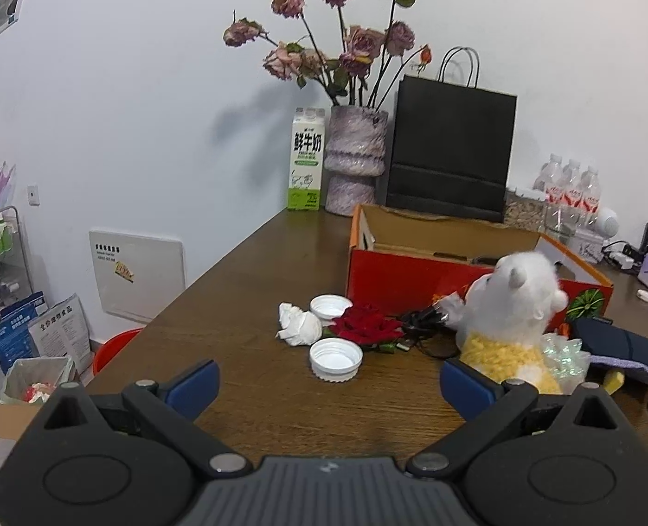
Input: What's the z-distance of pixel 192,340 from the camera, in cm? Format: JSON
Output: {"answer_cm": 30}
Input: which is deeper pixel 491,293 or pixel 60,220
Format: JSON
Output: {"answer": "pixel 60,220"}
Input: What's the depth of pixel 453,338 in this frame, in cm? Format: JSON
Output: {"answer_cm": 33}
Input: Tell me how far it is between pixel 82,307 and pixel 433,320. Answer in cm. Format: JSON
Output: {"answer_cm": 142}
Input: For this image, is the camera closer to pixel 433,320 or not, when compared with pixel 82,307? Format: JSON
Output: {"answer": true}
